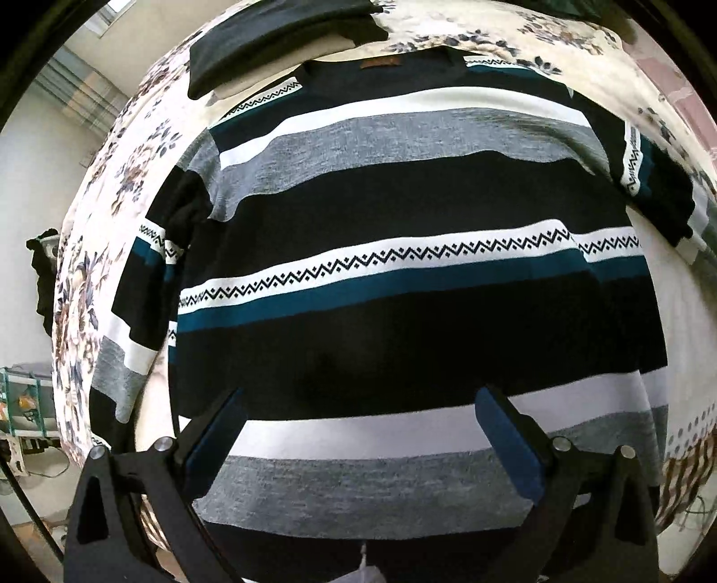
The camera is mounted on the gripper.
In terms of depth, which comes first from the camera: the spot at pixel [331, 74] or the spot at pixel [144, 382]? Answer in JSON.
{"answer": "spot at pixel [144, 382]"}
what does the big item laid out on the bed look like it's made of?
it looks like it's made of soft knitted fabric.
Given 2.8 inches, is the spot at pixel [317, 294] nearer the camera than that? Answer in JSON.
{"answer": false}
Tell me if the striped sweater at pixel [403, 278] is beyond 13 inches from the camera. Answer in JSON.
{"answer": false}
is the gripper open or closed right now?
it's open
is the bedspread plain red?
no, it's cream with a floral pattern
